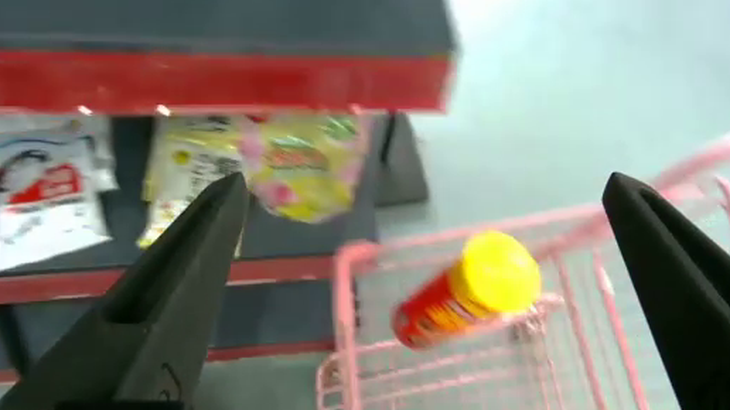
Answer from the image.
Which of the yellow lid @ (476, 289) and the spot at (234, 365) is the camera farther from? the spot at (234, 365)
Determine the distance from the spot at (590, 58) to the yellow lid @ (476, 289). ~169.6 centimetres
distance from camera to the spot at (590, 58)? ~174.3 centimetres
